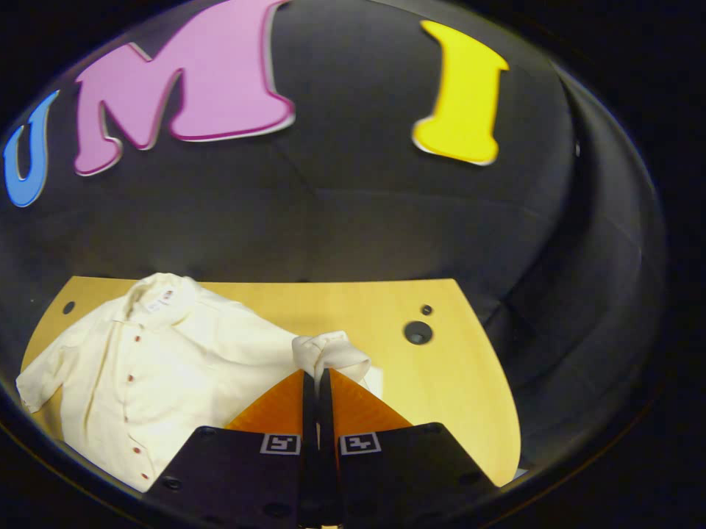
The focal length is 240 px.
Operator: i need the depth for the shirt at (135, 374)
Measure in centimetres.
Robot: About 20.4cm.
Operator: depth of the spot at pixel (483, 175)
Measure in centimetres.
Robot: I'd estimate 31.9cm.
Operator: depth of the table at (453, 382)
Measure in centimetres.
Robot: 29.2cm or so.
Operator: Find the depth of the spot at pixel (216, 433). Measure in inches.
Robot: Looks like 2.1in.
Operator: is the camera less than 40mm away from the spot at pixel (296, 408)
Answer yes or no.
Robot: no
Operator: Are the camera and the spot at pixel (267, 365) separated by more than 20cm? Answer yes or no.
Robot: yes
